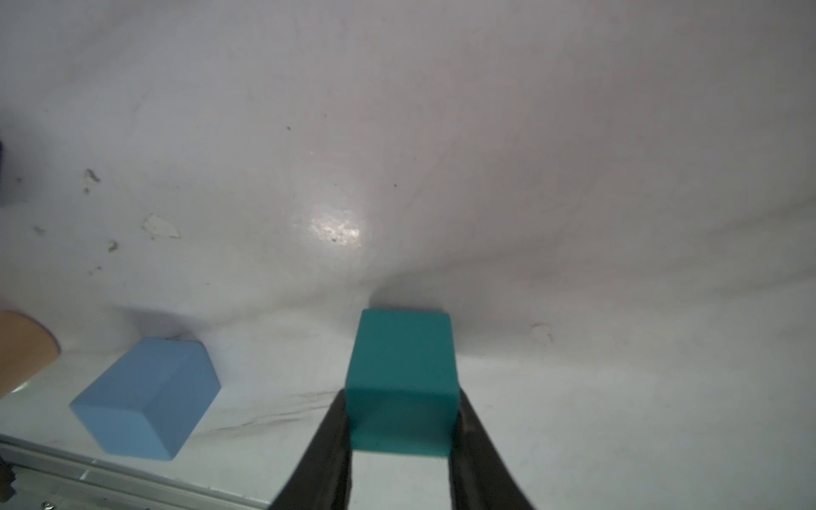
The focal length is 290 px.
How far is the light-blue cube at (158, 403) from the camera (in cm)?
11.3
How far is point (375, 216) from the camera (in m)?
0.09
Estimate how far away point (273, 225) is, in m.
0.09
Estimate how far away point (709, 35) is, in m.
0.06
